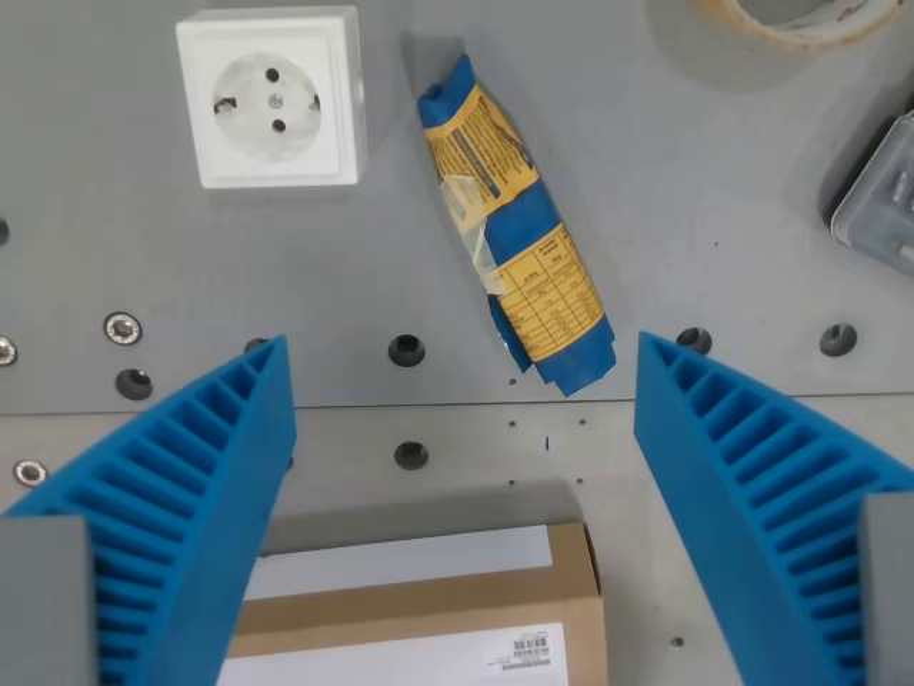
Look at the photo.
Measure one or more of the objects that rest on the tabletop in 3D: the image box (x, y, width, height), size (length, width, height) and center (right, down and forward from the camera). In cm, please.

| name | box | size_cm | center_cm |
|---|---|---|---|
| white power socket | [177, 6, 190, 183] | [6.5, 6.3, 4.9] | [-7.0, -10.0, 34.7] |
| blue wrapped package | [418, 54, 198, 342] | [15.0, 4.6, 3.2] | [2.5, -4.7, 38.3] |

